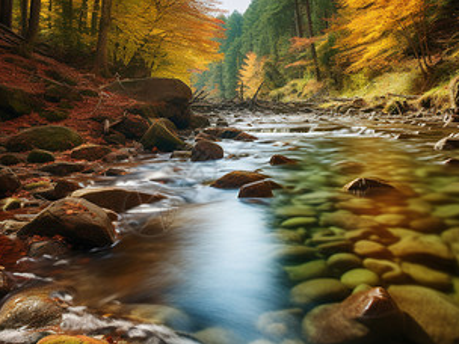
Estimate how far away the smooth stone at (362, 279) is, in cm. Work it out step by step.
Endpoints: (340, 281), (377, 275)
Real size: about 23.0 cm
Apparent size = sqrt((377 - 340)^2 + (281 - 275)^2) = 37 px
Focal length: about 310 px
Depth = focal length * real size / apparent size = 310 * 23.0 / 37 = 192.7 cm
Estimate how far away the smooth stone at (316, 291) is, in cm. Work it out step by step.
Endpoints: (289, 298), (350, 288)
Real size: about 35.5 cm
Apparent size = sqrt((350 - 289)^2 + (298 - 288)^2) = 62 px
Depth = focal length * real size / apparent size = 310 * 35.5 / 62 = 177.5 cm
